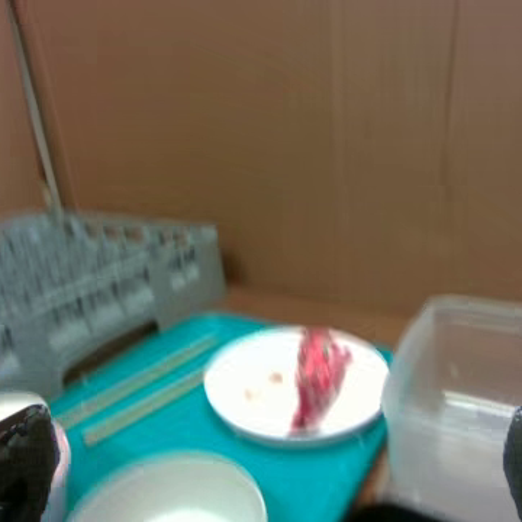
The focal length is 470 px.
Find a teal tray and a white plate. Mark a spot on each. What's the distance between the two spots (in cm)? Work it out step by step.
Teal tray: at (309, 479), depth ≈ 37.0 cm
White plate: at (181, 486), depth ≈ 33.1 cm
Offset across the image ≈ 9.4 cm
Depth offset = 37.0 − 33.1 = 3.9 cm
Distance = √(offset across the image² + depth offset²) = √(9.4² + 3.9²) = 10.2 cm
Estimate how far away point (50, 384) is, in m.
0.491
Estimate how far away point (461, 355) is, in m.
0.434
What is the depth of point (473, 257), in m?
0.590
